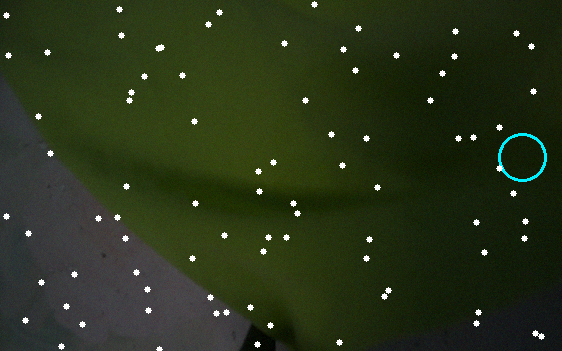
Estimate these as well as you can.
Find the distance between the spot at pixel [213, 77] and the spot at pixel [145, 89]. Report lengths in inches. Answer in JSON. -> {"answer_in": 1.5}
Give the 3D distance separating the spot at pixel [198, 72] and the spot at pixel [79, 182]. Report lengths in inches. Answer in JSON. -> {"answer_in": 3.7}
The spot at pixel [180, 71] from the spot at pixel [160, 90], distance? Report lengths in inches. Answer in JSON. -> {"answer_in": 0.5}
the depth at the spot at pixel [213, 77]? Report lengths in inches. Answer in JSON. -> {"answer_in": 3.9}
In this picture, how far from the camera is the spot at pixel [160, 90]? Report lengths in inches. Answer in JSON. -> {"answer_in": 4.0}
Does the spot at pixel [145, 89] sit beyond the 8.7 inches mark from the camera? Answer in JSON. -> {"answer": false}
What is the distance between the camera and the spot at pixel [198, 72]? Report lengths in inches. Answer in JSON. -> {"answer_in": 3.9}
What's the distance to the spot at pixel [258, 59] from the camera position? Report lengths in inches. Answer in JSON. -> {"answer_in": 3.8}
